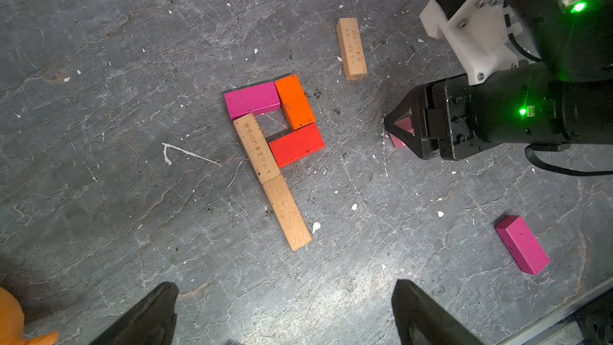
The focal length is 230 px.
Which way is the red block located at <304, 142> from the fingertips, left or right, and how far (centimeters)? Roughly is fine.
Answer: Right by 2 centimeters
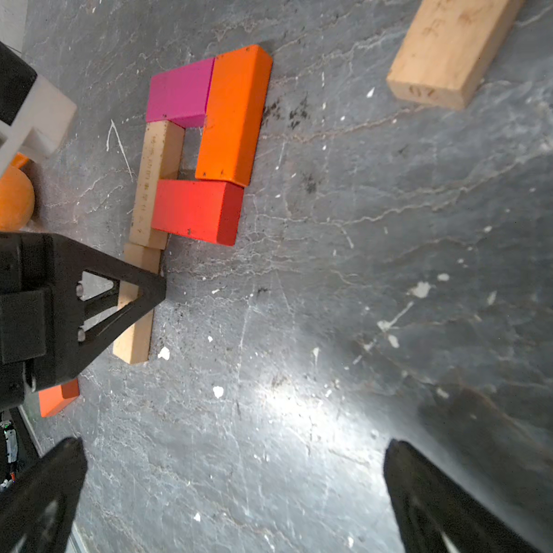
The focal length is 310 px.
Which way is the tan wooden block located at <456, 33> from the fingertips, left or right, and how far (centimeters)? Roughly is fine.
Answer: Right by 7 centimeters
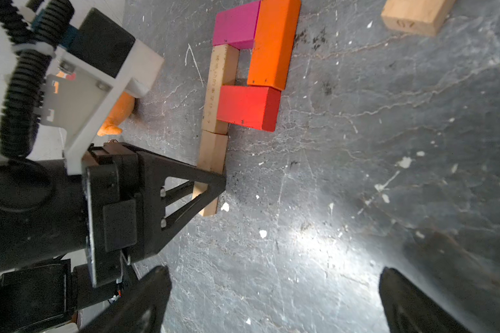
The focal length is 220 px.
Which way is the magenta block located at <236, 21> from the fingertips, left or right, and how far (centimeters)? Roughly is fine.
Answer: Left by 4 centimeters
